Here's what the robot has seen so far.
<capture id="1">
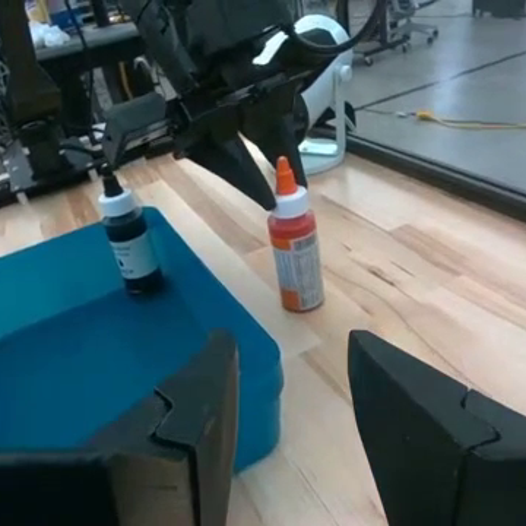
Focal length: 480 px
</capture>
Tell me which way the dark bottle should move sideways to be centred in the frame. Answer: right
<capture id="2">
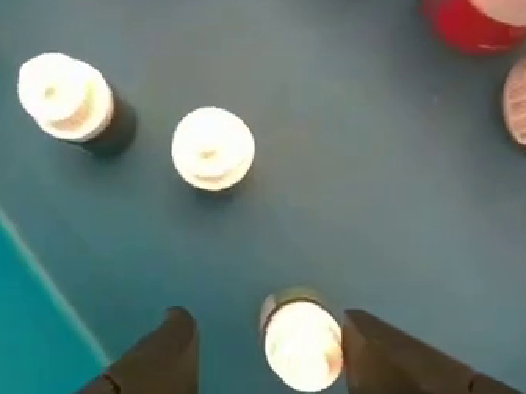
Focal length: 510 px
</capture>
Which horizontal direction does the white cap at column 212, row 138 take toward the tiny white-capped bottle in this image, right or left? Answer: left
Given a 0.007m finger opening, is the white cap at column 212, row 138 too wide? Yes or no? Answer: yes
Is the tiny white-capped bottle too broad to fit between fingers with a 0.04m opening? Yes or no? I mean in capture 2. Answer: no
